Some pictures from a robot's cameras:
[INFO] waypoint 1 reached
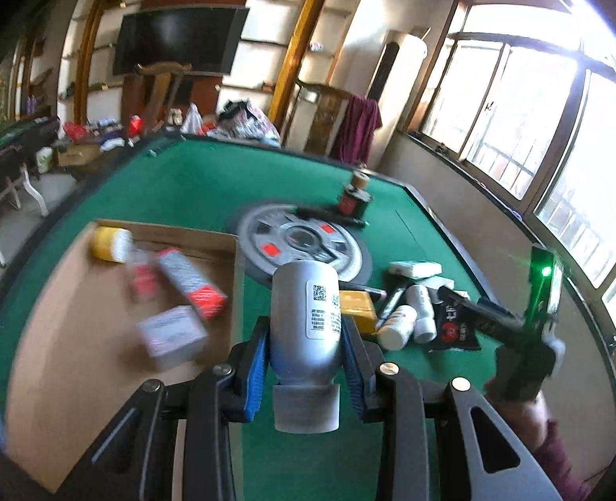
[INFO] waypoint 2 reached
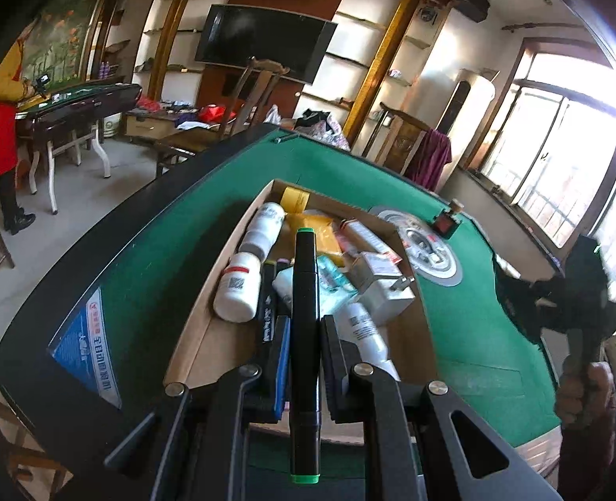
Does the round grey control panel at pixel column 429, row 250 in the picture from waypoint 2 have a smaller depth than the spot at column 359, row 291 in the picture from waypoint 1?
nope
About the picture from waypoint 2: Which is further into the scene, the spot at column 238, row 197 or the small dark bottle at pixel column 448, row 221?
the small dark bottle at pixel column 448, row 221
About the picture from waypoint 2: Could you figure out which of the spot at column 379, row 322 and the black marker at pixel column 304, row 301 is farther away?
the spot at column 379, row 322
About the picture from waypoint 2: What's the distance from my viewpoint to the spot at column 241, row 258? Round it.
20 centimeters
